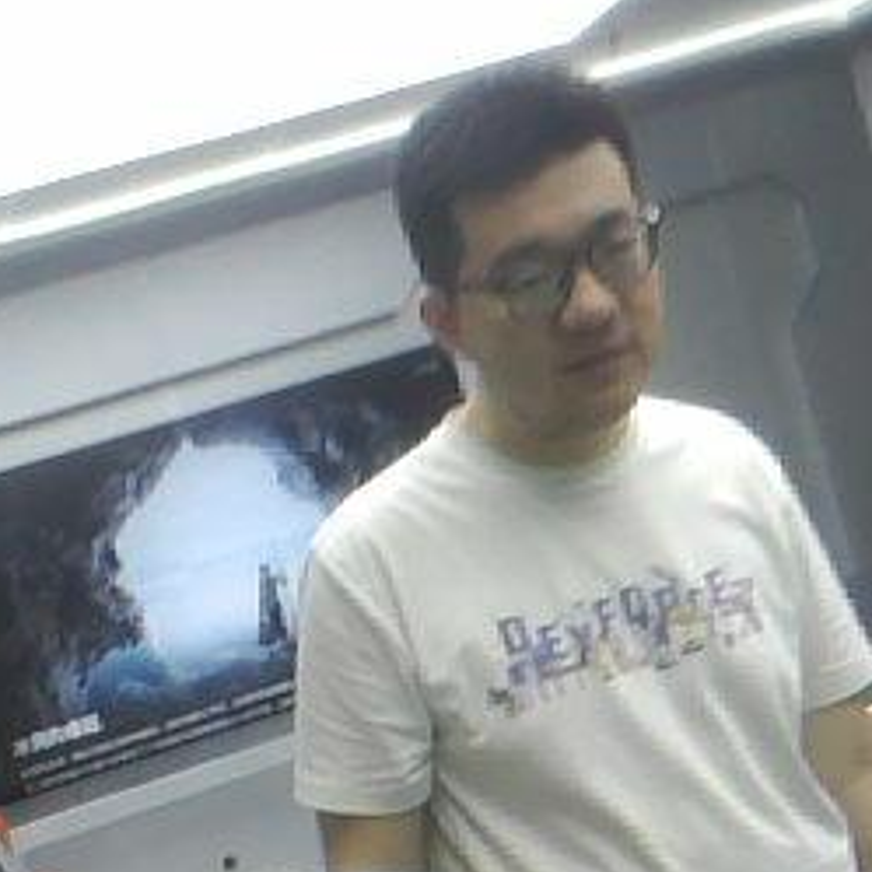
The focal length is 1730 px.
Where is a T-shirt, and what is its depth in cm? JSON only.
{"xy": [572, 663], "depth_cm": 110.1}
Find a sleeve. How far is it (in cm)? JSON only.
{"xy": [362, 716], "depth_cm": 113.4}
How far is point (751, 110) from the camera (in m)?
5.244
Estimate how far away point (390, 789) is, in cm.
113.7
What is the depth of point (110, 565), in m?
5.106
